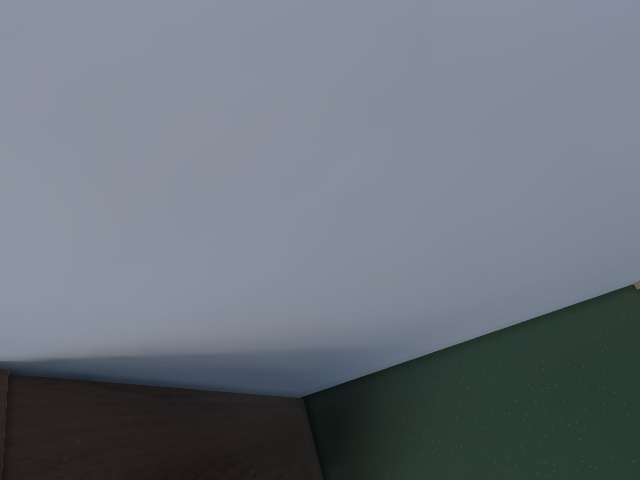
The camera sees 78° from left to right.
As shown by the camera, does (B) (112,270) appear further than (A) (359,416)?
No

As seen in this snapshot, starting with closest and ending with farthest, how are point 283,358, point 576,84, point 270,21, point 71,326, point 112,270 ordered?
1. point 270,21
2. point 576,84
3. point 112,270
4. point 71,326
5. point 283,358

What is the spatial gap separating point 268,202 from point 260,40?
90mm

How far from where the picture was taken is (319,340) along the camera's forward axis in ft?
1.655

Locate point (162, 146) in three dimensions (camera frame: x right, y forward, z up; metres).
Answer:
(-0.059, 0.150, 0.035)

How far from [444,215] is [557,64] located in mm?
122

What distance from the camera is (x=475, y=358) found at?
0.923 metres

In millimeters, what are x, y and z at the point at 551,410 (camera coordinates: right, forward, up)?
(493, 849, -363)

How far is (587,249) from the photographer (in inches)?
19.18

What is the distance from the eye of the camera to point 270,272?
0.916 feet

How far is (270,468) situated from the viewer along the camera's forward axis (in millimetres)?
663

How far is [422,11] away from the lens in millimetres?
131

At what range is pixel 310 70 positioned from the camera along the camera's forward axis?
139 millimetres

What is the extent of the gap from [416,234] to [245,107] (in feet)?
0.603

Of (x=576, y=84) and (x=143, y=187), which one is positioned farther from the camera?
(x=576, y=84)

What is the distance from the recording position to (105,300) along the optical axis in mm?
246

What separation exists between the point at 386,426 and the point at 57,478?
2.455ft

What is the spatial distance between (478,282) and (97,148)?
0.437m

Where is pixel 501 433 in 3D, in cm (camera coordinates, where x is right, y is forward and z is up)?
(39.0, 85.5, -41.6)

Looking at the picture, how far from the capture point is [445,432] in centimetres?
88.1

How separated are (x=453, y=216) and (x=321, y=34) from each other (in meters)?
0.190

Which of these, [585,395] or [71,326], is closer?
[71,326]

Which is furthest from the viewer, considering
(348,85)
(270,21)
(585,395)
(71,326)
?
(585,395)
